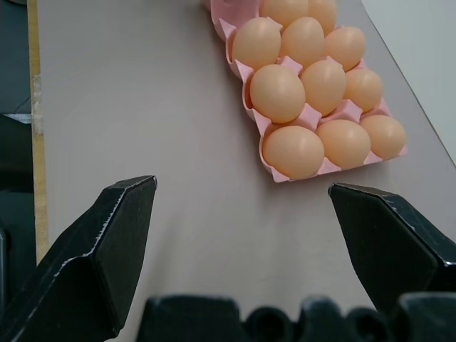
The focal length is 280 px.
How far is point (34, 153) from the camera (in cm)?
19.9
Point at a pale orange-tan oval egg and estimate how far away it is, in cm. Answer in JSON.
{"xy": [345, 140], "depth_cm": 21.3}
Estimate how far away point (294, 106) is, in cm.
21.4
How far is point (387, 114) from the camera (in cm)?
26.0
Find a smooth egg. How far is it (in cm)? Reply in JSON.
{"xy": [257, 42], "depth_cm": 22.3}
